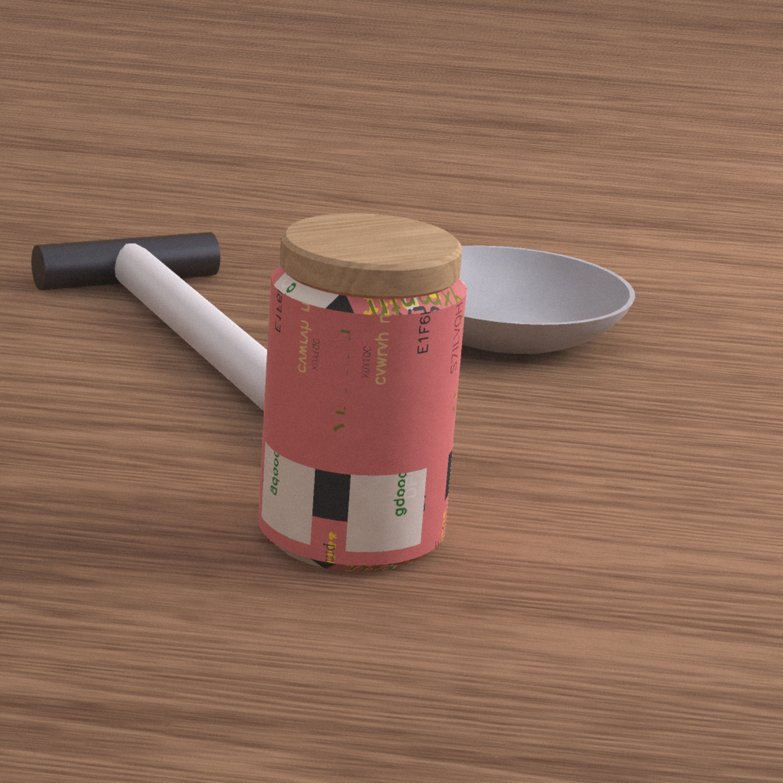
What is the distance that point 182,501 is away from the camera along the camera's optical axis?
92.7cm

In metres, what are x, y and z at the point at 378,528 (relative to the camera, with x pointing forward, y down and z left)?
(0.860, 0.059, 0.005)

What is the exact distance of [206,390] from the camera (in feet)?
3.476

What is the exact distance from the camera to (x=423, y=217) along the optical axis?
1.393 meters

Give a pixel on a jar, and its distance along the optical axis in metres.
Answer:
[361, 390], 0.836 metres

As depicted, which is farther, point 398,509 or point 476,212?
point 476,212

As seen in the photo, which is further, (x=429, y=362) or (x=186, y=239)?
(x=186, y=239)

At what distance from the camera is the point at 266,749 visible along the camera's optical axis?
2.402ft

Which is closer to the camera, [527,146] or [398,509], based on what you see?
[398,509]

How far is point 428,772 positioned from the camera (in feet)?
2.380

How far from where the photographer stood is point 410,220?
884 mm

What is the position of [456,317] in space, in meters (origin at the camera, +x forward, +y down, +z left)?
(0.848, -0.031, -0.027)

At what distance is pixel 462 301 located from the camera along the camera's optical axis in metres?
0.852

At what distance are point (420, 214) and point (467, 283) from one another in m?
0.193

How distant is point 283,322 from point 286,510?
0.273 ft

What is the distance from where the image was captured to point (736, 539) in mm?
932

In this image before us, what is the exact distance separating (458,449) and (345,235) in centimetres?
18.7

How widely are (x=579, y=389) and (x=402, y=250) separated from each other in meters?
0.282
